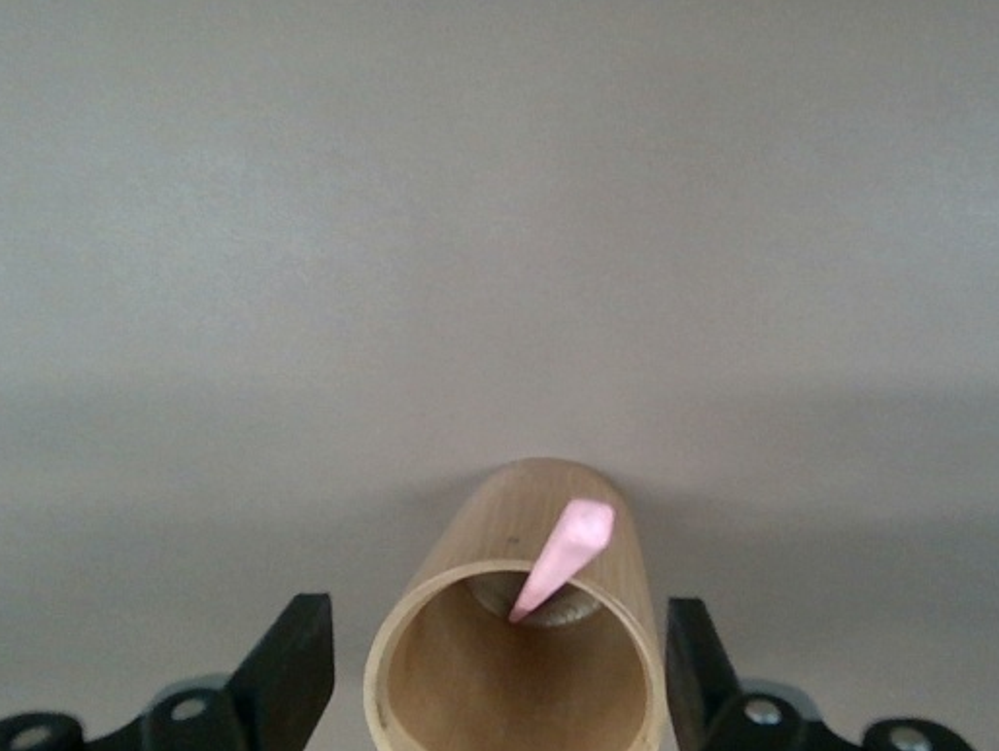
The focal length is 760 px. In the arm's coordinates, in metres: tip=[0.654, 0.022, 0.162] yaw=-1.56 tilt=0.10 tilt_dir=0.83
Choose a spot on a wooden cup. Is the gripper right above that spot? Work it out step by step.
Wooden cup: at (519, 681)
Spot straight below the gripper: (527, 558)
Error right in the picture ≈ -0.010 m
Error up in the picture ≈ -0.068 m
Picture right, in the arm's axes = (cos(yaw), sin(yaw)) = (cos(-1.56), sin(-1.56)) = (0.011, -1.000)
Picture up, in the arm's axes = (-sin(yaw), cos(yaw)) = (1.000, 0.011)
Move = error right × picture right + error up × picture up = -0.010 × (0.011, -1.000) + (-0.068) × (1.000, 0.011) = (-0.068, 0.009) m
New position = tip + move = (0.654, 0.022) + (-0.068, 0.009) = (0.586, 0.031) m
Distance to move = √((-0.068)² + 0.009²) = 0.069 m
Lined up (within 0.02 m)? 0.069 ≥ 0.02, so no
